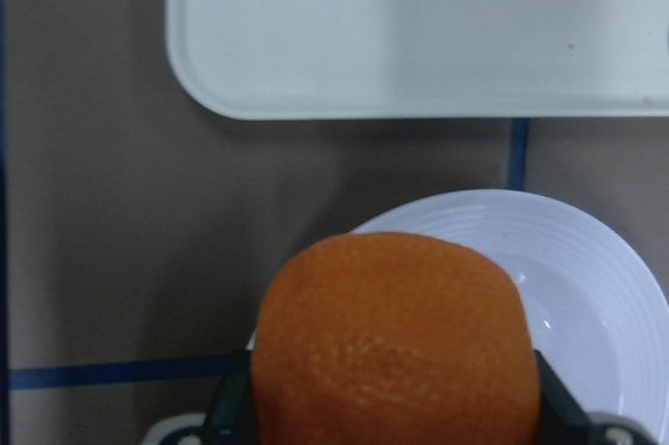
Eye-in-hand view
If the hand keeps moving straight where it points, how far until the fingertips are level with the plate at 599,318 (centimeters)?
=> I'd say 9.3 centimeters.
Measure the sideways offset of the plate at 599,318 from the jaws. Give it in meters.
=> It comes to 0.107 meters to the right.
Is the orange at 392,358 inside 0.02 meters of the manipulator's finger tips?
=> No.
